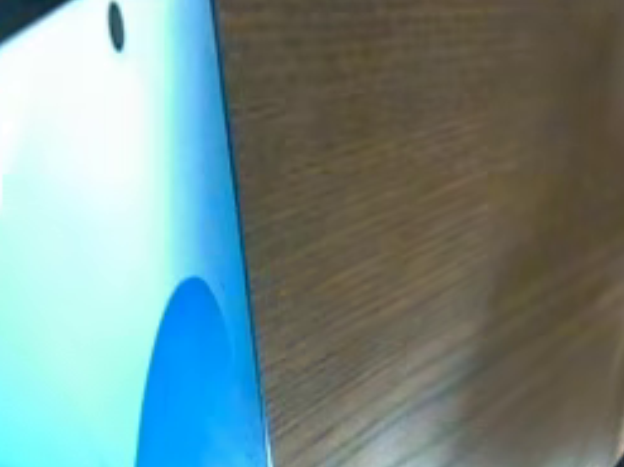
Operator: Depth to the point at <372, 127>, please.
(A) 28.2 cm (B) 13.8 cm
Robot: B
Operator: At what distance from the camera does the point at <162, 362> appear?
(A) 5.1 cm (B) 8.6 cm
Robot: B
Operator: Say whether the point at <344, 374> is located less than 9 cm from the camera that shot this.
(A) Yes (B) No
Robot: B
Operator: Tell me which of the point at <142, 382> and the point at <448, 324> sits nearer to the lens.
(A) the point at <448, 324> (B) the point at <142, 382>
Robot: B
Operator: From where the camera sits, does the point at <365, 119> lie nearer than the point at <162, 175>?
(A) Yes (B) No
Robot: B
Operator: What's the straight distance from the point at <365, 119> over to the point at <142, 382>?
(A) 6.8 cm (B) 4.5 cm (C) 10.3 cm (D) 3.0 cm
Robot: A
